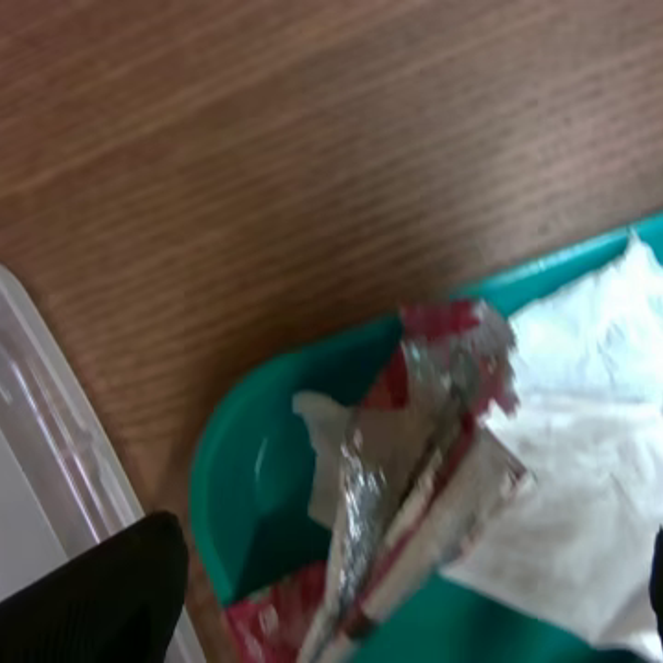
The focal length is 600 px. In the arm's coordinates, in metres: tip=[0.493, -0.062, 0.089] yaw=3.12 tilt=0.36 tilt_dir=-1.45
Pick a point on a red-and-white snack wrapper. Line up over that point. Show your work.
Red-and-white snack wrapper: pixel (420, 459)
Going straight down, the gripper lands at: (423, 494)
Gap right in the picture ≈ 0.000 m
Gap up in the picture ≈ 0.005 m
Picture right, in the arm's axes = (cos(yaw), sin(yaw)) = (cos(3.12), sin(3.12)) = (-1.000, 0.022)
Picture up, in the arm's axes = (-sin(yaw), cos(yaw)) = (-0.022, -1.000)
Move = gap right × picture right + gap up × picture up = 0.000 × (-1.000, 0.022) + 0.005 × (-0.022, -1.000) = (0.000, -0.005) m
New position = tip + move = (0.493, -0.062) + (0.000, -0.005) = (0.493, -0.067) m
Length of the move = √(0.000² + (-0.005)²) = 0.005 m
Lined up before moving (within 0.02 m)? 0.005 < 0.02, so yes
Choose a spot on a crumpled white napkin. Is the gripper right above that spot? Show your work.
Crumpled white napkin: pixel (662, 459)
Going straight down, the gripper lands at: (423, 494)
Gap right in the picture ≈ 0.063 m
Gap up in the picture ≈ -0.008 m (measured in the arm's xy plane; from this camera angle, the point appears above the landing spot)
Picture right, in the arm's axes = (cos(yaw), sin(yaw)) = (cos(3.12), sin(3.12)) = (-1.000, 0.022)
Picture up, in the arm's axes = (-sin(yaw), cos(yaw)) = (-0.022, -1.000)
Move = gap right × picture right + gap up × picture up = 0.063 × (-1.000, 0.022) + (-0.008) × (-0.022, -1.000) = (-0.063, 0.009) m
New position = tip + move = (0.493, -0.062) + (-0.063, 0.009) = (0.430, -0.053) m
Length of the move = √((-0.063)² + 0.009²) = 0.064 m
Lined up (within 0.02 m)? 0.064 ≥ 0.02, so no
